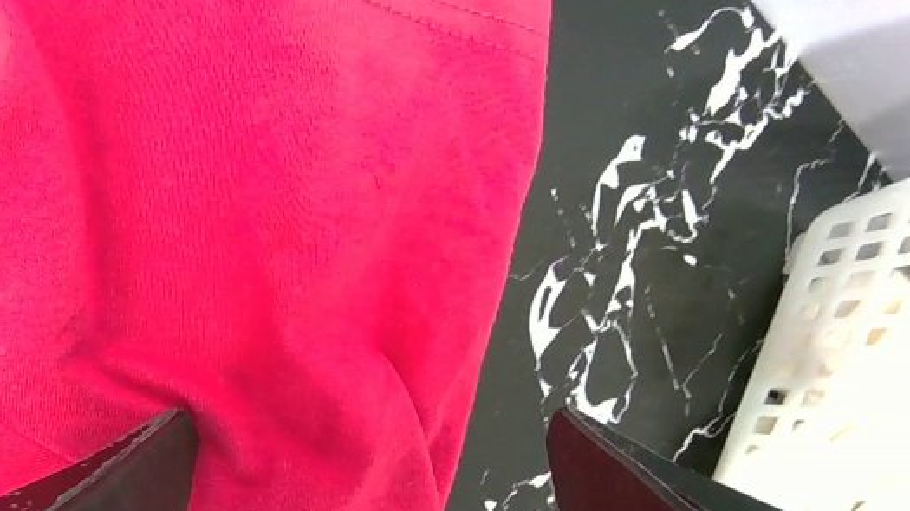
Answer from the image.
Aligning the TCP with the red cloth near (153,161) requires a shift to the left.
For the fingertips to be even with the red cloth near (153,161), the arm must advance 0.03 meters.
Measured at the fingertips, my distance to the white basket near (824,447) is 0.14 meters.
